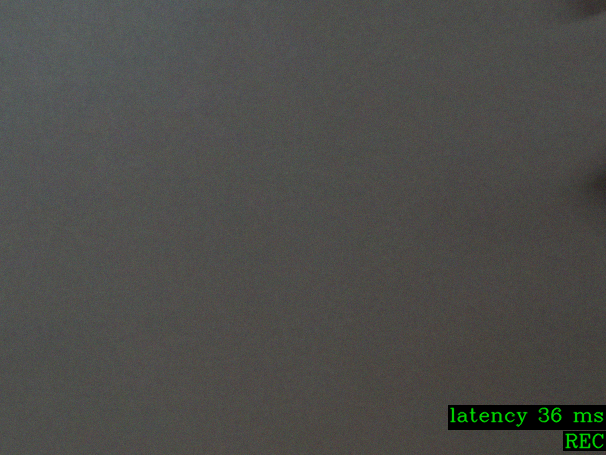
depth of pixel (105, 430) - 647 mm
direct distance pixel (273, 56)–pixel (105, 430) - 292 mm
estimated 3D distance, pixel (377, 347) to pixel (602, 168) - 190 mm
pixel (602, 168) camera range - 574 mm
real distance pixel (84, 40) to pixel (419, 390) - 323 mm
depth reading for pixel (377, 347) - 615 mm
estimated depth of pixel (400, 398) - 623 mm
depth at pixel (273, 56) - 574 mm
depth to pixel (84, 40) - 582 mm
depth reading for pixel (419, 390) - 621 mm
